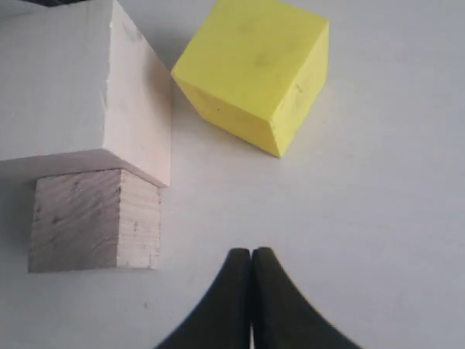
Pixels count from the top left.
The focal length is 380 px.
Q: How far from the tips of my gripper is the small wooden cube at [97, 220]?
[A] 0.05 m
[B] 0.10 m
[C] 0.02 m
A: B
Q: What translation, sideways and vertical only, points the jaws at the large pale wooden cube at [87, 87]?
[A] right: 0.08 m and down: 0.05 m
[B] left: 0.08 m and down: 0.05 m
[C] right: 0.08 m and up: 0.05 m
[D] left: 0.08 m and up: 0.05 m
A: D
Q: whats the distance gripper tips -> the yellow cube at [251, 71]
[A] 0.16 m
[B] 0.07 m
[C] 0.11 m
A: C
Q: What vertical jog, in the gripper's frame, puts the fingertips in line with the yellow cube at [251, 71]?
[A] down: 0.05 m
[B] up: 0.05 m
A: B
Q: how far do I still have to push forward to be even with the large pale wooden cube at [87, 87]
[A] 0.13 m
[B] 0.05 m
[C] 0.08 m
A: C
